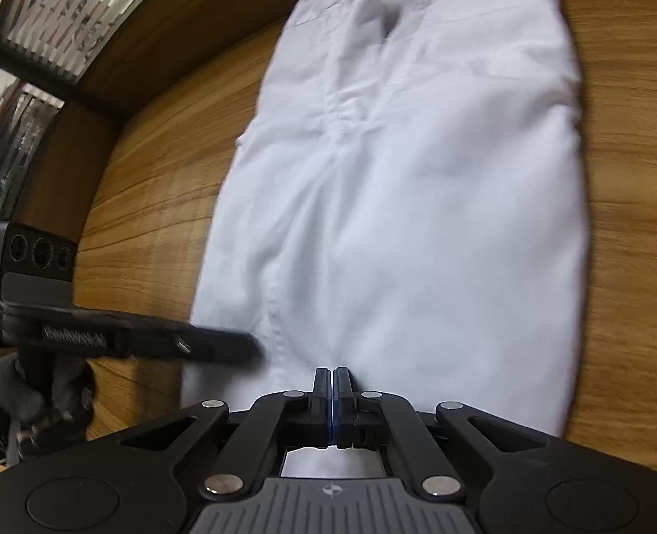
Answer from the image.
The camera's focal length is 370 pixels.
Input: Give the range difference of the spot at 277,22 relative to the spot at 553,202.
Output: 26.1 cm
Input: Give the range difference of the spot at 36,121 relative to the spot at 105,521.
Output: 51.1 cm
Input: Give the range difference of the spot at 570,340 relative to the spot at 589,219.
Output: -2.6 cm
